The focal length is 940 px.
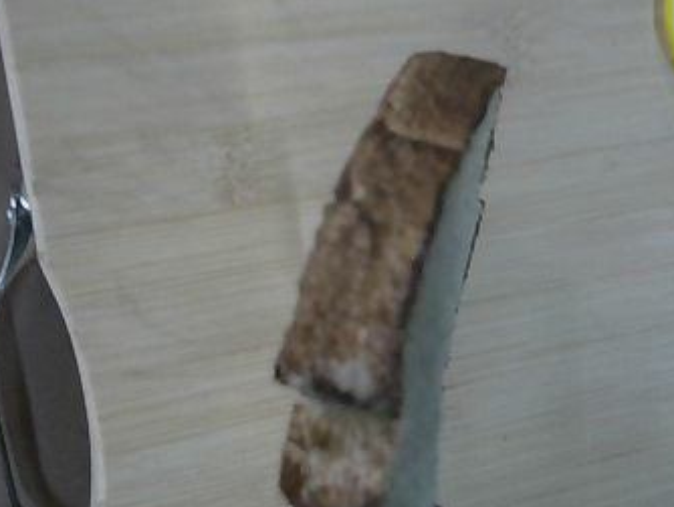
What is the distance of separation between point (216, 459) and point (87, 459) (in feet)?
0.115

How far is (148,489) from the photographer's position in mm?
235

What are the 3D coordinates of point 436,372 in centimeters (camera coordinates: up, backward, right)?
(-1.8, -14.1, 1.5)

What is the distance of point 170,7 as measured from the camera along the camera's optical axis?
8.23 inches

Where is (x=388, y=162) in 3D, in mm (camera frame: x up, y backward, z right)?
(12, -128, 7)

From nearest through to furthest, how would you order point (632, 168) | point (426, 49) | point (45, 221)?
point (45, 221), point (426, 49), point (632, 168)

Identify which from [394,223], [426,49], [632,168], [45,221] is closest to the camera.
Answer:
[394,223]

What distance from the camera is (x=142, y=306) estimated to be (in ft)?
0.731

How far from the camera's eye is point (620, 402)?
0.279 metres

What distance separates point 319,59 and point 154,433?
100 mm

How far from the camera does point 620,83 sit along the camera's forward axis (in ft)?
0.831

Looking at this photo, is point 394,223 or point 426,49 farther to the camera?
point 426,49

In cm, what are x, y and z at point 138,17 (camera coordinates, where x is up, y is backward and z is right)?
(5.3, -20.7, -4.4)

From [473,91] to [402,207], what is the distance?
2.1cm

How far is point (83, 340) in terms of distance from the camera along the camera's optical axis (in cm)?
22.1

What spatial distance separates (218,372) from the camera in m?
0.231

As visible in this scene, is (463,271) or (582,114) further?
(582,114)

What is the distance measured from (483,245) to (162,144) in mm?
89

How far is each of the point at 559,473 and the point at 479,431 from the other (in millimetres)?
33

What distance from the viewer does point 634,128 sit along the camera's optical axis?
258 mm

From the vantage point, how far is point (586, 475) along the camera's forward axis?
0.280m

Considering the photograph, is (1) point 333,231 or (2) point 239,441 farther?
(2) point 239,441

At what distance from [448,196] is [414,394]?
0.093ft
